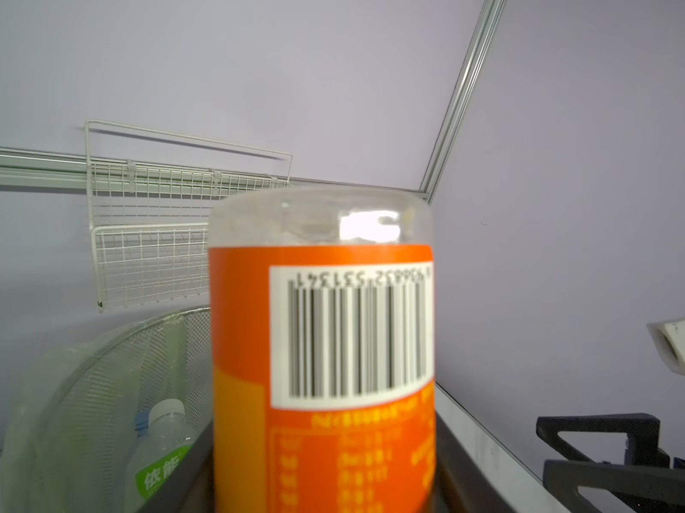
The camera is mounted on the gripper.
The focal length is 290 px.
So how far away from us is pixel 245,133 in this picture? Answer in meters. 0.422
So how far away from us is pixel 518,313 in this picture? Answer in meters. 0.665
So how far away from us is pixel 646,114 in this picture? Answer in meters. 0.495
So how far away from us is pixel 444,190 in this picture? Answer in meters. 0.763
